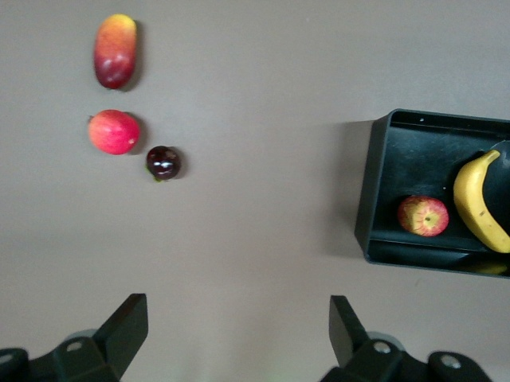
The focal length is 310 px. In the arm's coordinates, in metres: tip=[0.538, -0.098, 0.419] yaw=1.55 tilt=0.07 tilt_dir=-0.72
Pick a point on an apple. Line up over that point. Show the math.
Apple: at (423, 216)
Where the gripper would land: (263, 195)
Gap right in the image ≈ 0.268 m
Gap up in the image ≈ -0.030 m
Image right, in the arm's axes = (cos(yaw), sin(yaw)) = (cos(1.55), sin(1.55)) = (0.021, 1.000)
Image up, in the arm's axes = (-sin(yaw), cos(yaw)) = (-1.000, 0.021)
Move = gap right · image right + gap up · image up = 0.268 · (0.021, 1.000) + (-0.030) · (-1.000, 0.021) = (0.036, 0.267) m
New position = tip + move = (0.538, -0.098) + (0.036, 0.267) = (0.574, 0.169) m
Length of the move = √(0.036² + 0.267²) = 0.269 m
Already lined up (within 0.02 m)? 0.269 ≥ 0.02, so no
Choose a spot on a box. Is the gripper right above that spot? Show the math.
Box: at (374, 191)
Where the gripper would land: (263, 195)
Gap right in the image ≈ 0.178 m
Gap up in the image ≈ 0.017 m
Image right, in the arm's axes = (cos(yaw), sin(yaw)) = (cos(1.55), sin(1.55)) = (0.021, 1.000)
Image up, in the arm's axes = (-sin(yaw), cos(yaw)) = (-1.000, 0.021)
Move = gap right · image right + gap up · image up = 0.178 · (0.021, 1.000) + 0.017 · (-1.000, 0.021) = (-0.013, 0.178) m
New position = tip + move = (0.538, -0.098) + (-0.013, 0.178) = (0.525, 0.080) m
Length of the move = √((-0.013)² + 0.178²) = 0.178 m
Lined up (within 0.02 m)? 0.178 ≥ 0.02, so no
